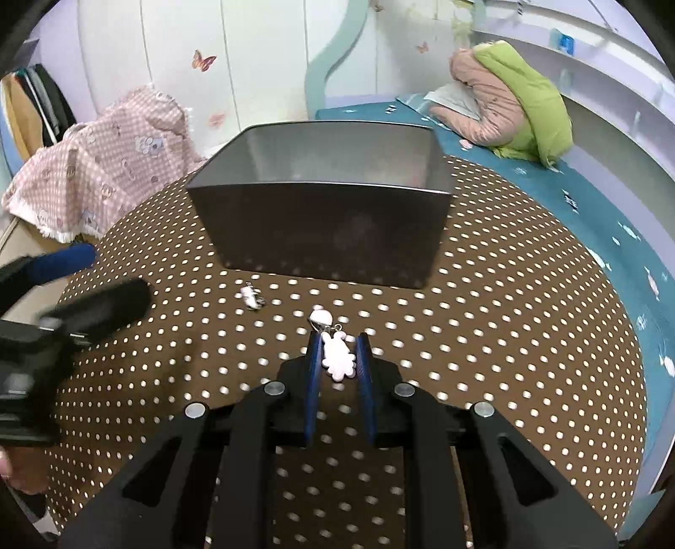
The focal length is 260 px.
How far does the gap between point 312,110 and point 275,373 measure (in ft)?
4.747

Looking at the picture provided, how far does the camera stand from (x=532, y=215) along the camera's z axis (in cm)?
19.8

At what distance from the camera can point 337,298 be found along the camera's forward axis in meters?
0.155

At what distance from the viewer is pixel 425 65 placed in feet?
3.805

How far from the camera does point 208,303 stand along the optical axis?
15.8 cm

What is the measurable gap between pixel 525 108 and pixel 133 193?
150.2 cm

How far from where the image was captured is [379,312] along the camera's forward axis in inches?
5.79

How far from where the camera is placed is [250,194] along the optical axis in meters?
0.120

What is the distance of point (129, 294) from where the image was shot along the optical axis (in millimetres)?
76

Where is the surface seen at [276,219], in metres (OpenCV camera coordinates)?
(-0.032, -0.028, 0.131)

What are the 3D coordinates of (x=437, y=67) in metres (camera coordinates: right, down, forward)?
(0.638, -1.317, 1.178)

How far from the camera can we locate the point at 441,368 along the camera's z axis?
123 mm

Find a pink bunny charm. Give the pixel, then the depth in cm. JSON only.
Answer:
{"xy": [338, 357], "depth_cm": 12.6}

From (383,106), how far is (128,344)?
5.117 ft

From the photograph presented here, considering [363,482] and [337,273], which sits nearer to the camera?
[363,482]

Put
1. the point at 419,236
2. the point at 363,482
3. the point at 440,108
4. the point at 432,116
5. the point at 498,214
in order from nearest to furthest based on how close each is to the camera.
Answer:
the point at 363,482
the point at 419,236
the point at 498,214
the point at 440,108
the point at 432,116

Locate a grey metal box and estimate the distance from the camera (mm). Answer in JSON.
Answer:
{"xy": [325, 228], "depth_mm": 131}

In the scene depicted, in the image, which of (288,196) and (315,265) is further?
(315,265)

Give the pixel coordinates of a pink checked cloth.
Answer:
[105, 165]

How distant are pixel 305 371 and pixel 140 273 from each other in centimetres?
18.8
